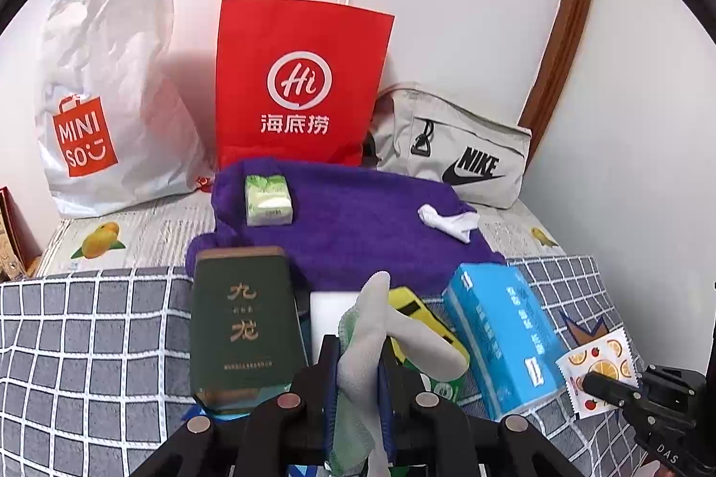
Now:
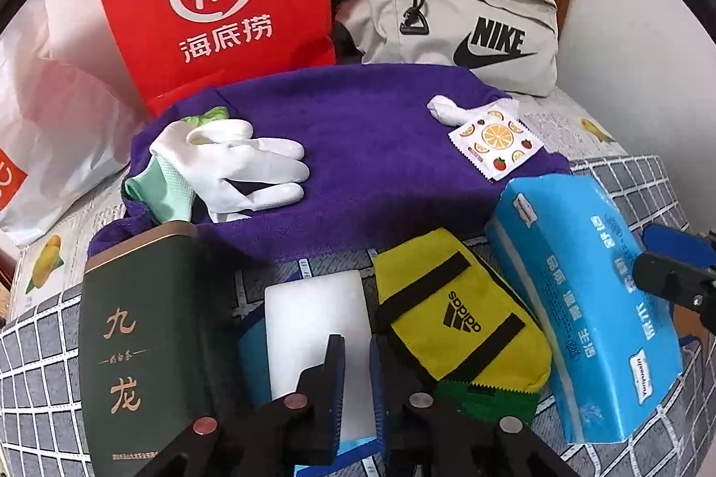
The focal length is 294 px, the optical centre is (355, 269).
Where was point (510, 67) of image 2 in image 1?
[481, 186]
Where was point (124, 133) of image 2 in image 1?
[197, 165]
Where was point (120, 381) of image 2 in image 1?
[242, 323]
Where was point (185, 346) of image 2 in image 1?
[291, 311]
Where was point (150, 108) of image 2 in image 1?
[220, 153]
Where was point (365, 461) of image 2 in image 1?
hidden
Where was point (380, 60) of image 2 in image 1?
[391, 169]
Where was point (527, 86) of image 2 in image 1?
[492, 200]
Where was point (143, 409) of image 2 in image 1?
[260, 340]
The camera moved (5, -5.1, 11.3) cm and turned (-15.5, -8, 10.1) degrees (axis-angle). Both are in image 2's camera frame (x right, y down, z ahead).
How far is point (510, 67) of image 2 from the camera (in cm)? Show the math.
Match in image 1: (481, 186)
Lens distortion: too large to triangulate
Depth ≈ 27.2 cm
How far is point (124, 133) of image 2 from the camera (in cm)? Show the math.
Match in image 1: (197, 165)
Lens distortion: too large to triangulate
Depth ≈ 22.7 cm
